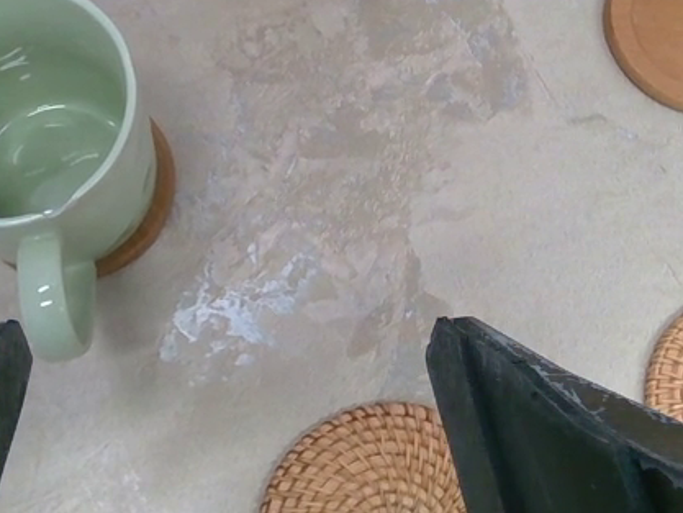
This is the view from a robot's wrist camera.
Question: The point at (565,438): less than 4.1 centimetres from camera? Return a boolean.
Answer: false

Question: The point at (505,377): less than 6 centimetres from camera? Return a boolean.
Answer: false

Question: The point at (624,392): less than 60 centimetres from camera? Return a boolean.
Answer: true

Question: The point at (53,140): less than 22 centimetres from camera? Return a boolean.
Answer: false

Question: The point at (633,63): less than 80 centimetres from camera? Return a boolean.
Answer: true

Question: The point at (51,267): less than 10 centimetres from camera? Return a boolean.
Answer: false

